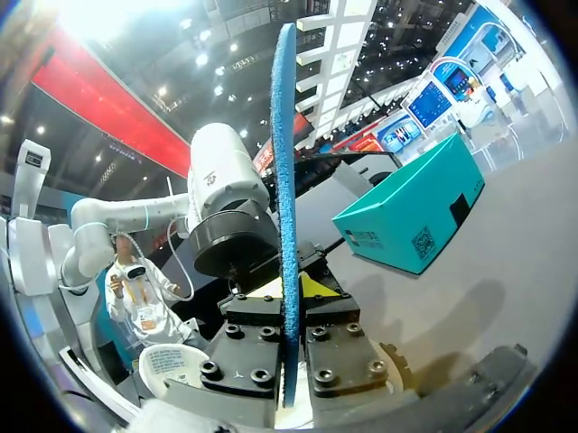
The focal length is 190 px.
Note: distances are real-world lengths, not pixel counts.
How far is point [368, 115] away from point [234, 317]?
868.5 cm
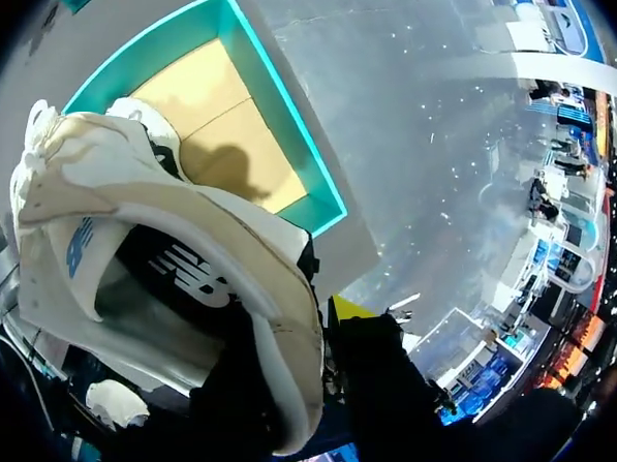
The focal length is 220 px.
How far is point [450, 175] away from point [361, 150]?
112.0 cm
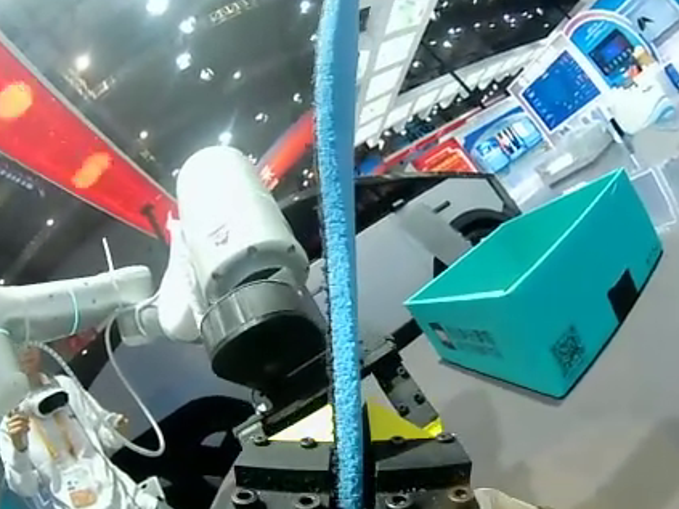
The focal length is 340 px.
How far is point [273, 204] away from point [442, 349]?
43.0 cm
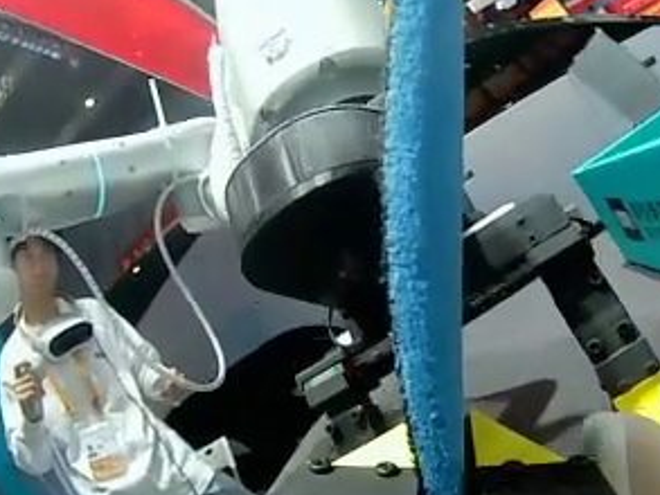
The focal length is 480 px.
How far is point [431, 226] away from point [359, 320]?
12.4 cm
